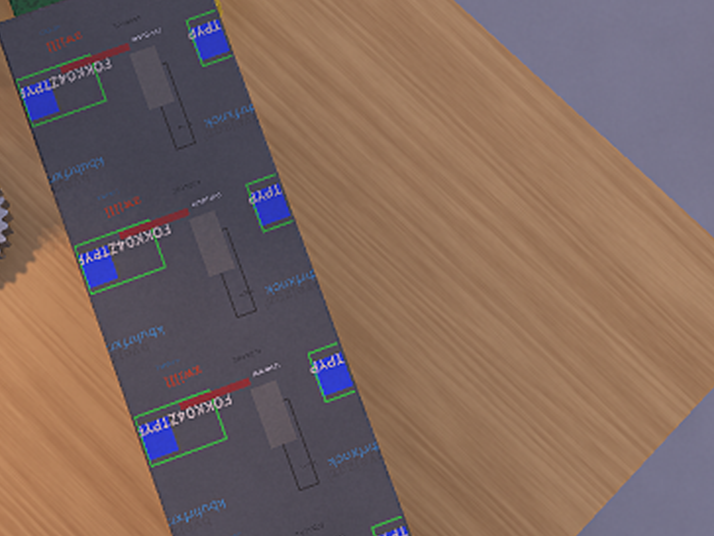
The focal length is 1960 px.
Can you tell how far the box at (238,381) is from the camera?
Its depth is about 53.2 cm.
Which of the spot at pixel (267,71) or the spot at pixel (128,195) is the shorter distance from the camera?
The spot at pixel (128,195) is nearer.
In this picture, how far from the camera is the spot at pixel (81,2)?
Roughly 55.1 cm from the viewpoint.
